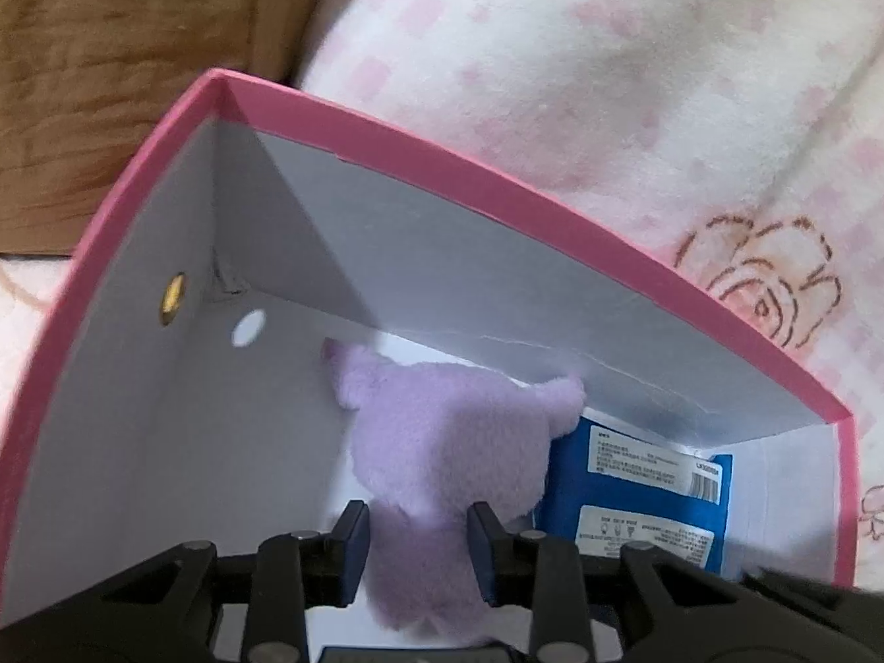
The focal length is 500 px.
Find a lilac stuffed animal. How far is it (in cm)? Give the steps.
Pixel: (443, 439)
Opposite edges: (414, 624), (455, 363)
Size in pixels = √((455 - 414)² + (624 - 363)²) = 264 px
Actual size ≈ 9.5 cm
Distance from the camera = focal length · actual size / size in pixels = 500 · 9.5 / 264 = 18.0 cm
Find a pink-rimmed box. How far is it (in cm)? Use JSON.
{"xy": [308, 221], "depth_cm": 14.0}
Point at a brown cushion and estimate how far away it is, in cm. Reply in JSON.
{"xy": [55, 103], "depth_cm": 9.9}
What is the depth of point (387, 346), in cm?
20.4
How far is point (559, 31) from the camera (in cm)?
10.1
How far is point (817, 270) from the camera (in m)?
0.142
